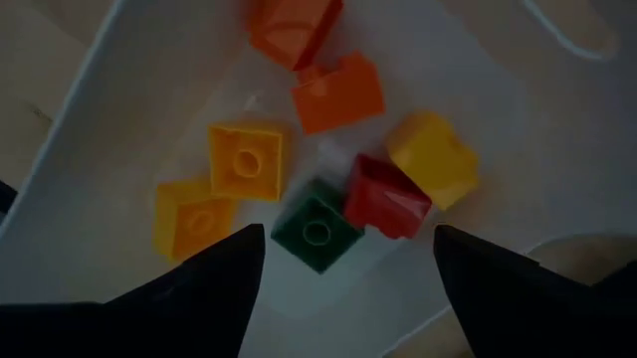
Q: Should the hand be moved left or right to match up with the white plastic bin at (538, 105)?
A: right
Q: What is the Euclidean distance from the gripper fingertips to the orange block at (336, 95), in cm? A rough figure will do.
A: 5 centimetres
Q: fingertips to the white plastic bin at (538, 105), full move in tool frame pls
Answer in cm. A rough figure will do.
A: right 9 centimetres, up 4 centimetres, forward 5 centimetres
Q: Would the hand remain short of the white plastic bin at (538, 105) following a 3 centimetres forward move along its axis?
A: yes
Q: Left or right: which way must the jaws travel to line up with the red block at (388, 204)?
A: right
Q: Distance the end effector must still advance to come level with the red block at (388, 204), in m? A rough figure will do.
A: 0.03 metres
